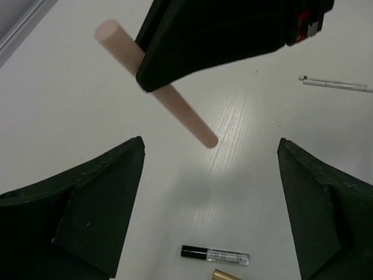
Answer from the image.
**Question:** Ignoring left-right and up-down, how far ahead of the fingers along the approach axis is the black cap near (194, 251)?
**Answer:** about 0.4 inches

**Question:** the depth at the pink stick near (179, 108)?
**Answer:** about 6.8 inches

**Question:** To center the gripper on the pink stick near (179, 108), go left or right?
**Answer:** left

**Question:** For alignment with the black cap near (194, 251), would you move the gripper left or right?
**Answer:** left

